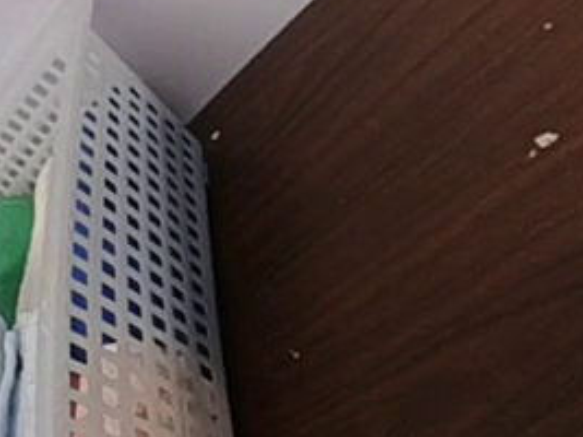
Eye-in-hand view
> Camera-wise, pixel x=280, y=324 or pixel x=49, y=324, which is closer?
The nearer one is pixel x=49, y=324.
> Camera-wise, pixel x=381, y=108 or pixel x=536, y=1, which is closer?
The nearer one is pixel x=536, y=1.
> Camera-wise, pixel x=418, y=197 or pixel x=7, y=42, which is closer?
The nearer one is pixel x=418, y=197.
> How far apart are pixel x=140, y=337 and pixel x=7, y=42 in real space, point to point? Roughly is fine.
It comes to 0.21 m.
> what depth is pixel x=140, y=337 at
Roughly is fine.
Approximately 0.26 m.
